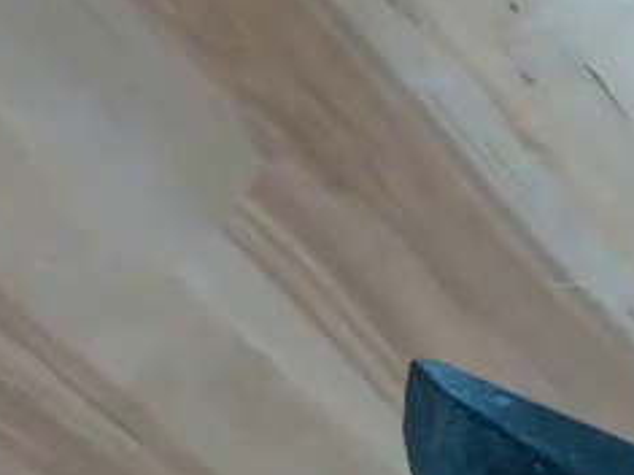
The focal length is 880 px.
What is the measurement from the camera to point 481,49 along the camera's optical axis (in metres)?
0.24

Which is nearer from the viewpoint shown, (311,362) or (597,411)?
(311,362)

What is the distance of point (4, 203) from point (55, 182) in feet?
0.05

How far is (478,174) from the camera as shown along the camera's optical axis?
0.835 ft

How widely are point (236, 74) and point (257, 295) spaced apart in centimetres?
6.2

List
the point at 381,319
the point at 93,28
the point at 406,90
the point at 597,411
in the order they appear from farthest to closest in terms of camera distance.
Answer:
the point at 597,411 → the point at 381,319 → the point at 406,90 → the point at 93,28

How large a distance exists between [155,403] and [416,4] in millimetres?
129

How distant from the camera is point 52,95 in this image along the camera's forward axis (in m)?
0.21

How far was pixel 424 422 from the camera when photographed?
0.10 meters

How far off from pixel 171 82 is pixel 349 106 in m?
0.05

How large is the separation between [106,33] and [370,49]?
0.223ft

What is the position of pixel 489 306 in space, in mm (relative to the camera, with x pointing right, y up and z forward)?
(47, -20, 269)

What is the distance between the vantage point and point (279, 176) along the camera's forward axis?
23.9cm

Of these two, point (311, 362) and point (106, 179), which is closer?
point (106, 179)

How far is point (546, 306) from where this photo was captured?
274 mm

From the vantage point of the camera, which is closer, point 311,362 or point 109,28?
point 109,28

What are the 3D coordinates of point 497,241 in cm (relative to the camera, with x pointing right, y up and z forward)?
(4.8, -0.1, 26.3)

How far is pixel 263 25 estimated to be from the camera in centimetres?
22.5

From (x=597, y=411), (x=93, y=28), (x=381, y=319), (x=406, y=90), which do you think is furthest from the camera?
(x=597, y=411)

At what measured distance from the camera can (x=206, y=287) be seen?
0.24 m

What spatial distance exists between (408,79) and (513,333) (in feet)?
0.27

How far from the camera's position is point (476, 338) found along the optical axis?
0.27m

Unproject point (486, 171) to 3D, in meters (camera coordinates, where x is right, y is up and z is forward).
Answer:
(0.044, 0.018, 0.255)
